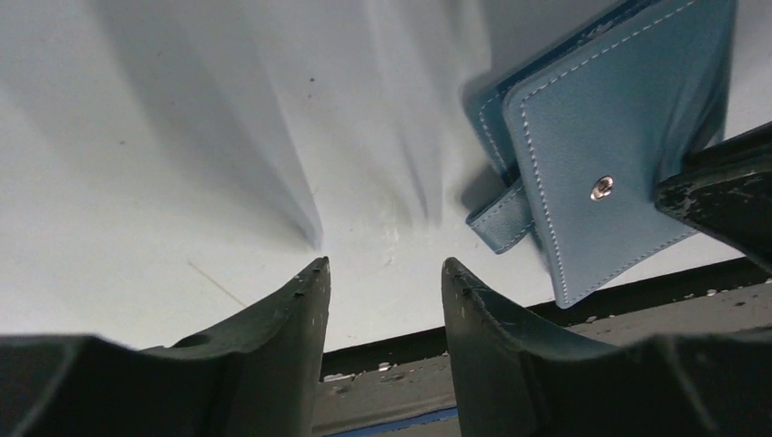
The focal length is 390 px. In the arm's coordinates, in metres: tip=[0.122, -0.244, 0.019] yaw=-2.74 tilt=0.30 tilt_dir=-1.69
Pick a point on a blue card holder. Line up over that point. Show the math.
Blue card holder: at (591, 123)
Where the gripper would land: (380, 249)
Gap right in the image ≈ 0.060 m
Gap up in the image ≈ 0.058 m
Image right, in the arm's axes = (cos(yaw), sin(yaw)) = (cos(-2.74), sin(-2.74)) = (-0.920, -0.391)
Image up, in the arm's axes = (-sin(yaw), cos(yaw)) = (0.391, -0.920)
Move = gap right · image right + gap up · image up = 0.060 · (-0.920, -0.391) + 0.058 · (0.391, -0.920) = (-0.033, -0.077) m
Target = tip + move = (0.122, -0.244) + (-0.033, -0.077) = (0.089, -0.321) m
Length of the move = √((-0.033)² + (-0.077)²) = 0.084 m
Lined up to begin with (within 0.02 m)? 0.084 ≥ 0.02, so no
